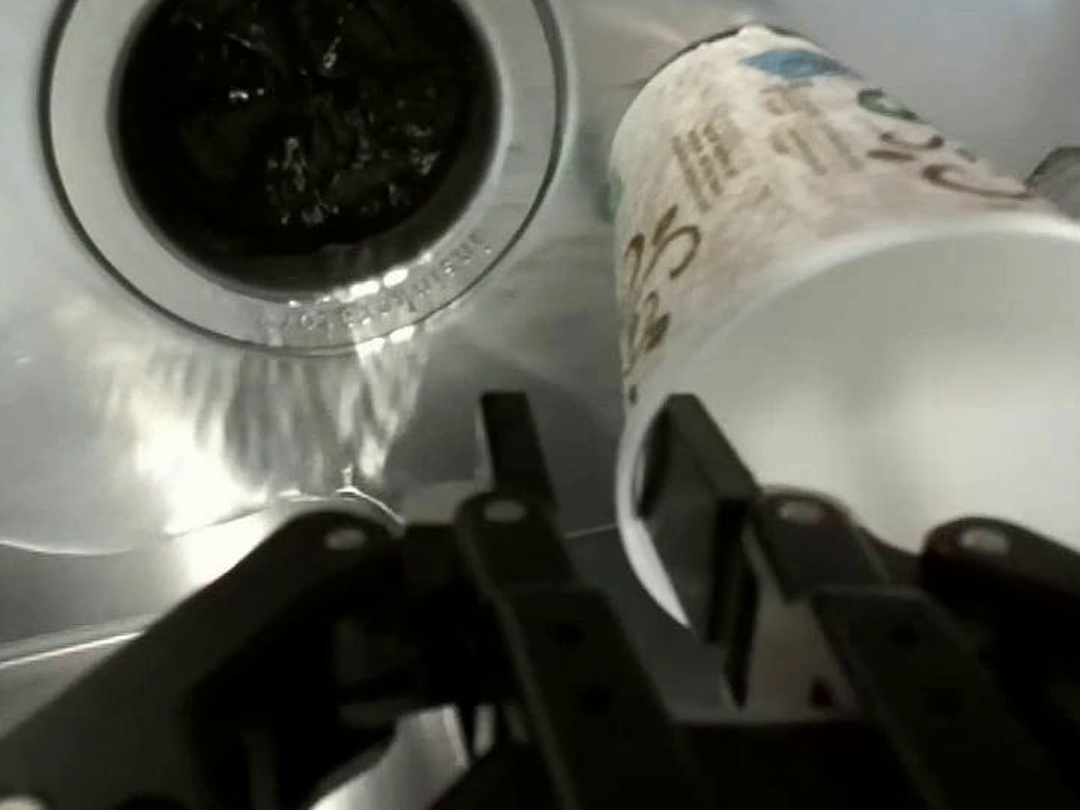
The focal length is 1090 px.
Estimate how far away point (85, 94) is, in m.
0.240
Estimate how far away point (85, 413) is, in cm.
28.3
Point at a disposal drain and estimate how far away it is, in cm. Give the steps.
Position in the image: (306, 85)
Edge pixels: (60, 30), (549, 174)
Apparent span = sqrt((549 - 60)^2 + (174 - 30)^2) = 510 px
Physical span: about 11.6 cm
Depth = focal length * physical span / apparent span = 1090 * 11.6 / 510 = 24.8 cm
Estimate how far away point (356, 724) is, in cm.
12.1
